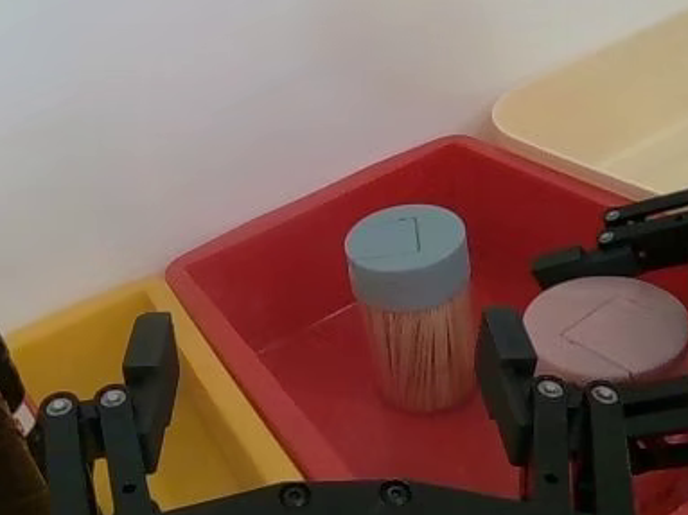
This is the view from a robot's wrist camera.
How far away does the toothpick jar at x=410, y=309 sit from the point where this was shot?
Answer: 292 mm
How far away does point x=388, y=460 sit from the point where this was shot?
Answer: 306 mm
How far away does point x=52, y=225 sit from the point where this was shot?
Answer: 303 mm
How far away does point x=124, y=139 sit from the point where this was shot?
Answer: 308 mm
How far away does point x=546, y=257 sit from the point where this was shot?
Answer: 233 mm
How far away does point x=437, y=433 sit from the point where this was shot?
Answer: 317 mm
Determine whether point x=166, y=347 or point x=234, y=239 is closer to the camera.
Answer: point x=166, y=347
